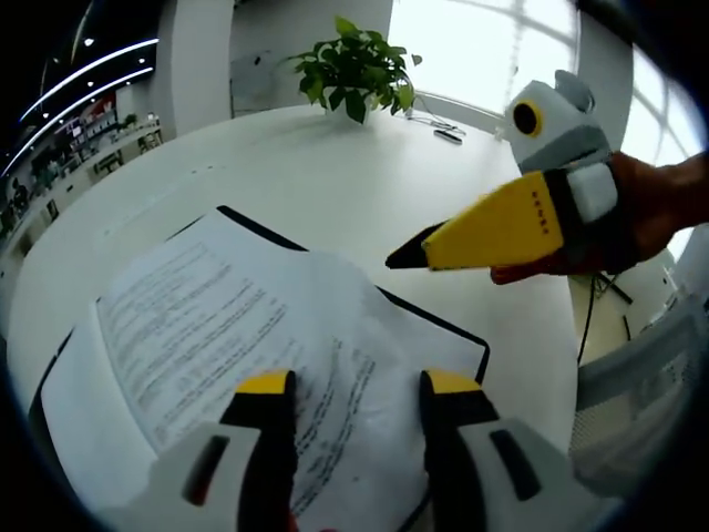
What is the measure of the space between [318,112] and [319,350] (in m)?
1.012

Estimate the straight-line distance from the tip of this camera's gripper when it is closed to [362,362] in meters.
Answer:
0.012

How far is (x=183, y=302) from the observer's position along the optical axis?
14.1cm

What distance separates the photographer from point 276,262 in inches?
7.17

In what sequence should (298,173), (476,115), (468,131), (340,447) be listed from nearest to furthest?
(340,447)
(298,173)
(468,131)
(476,115)

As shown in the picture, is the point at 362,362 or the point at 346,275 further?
the point at 346,275

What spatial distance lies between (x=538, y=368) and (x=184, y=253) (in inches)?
13.02

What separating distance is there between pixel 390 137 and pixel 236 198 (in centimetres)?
45.2

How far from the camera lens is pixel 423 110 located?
5.746 ft

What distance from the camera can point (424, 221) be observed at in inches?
10.23

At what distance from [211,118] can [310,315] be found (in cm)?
289.2

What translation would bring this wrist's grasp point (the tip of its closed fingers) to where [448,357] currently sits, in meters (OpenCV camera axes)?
(0.054, -0.001, 0.015)

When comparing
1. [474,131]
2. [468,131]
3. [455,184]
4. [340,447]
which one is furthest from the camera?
[474,131]

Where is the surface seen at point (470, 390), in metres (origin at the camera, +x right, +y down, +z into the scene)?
(0.048, 0.053, 0.080)

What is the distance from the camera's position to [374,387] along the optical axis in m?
0.117

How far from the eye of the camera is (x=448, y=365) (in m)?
0.127

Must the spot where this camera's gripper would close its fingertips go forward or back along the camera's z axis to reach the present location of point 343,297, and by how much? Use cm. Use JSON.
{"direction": "forward", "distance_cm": 4.6}

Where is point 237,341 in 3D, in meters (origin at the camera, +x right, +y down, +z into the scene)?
(-0.075, 0.048, 0.128)

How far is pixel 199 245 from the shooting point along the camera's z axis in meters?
0.188

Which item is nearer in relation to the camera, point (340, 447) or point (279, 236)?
point (340, 447)

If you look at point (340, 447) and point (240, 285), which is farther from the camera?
point (240, 285)

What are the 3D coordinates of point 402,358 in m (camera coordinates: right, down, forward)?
(0.027, 0.055, 0.130)

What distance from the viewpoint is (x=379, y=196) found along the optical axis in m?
0.290

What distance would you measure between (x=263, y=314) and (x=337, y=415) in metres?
0.081

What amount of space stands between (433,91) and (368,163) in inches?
80.04

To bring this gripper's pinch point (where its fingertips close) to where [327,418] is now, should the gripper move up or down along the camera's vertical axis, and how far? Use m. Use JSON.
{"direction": "down", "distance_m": 0.021}

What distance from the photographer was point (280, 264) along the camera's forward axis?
0.594ft
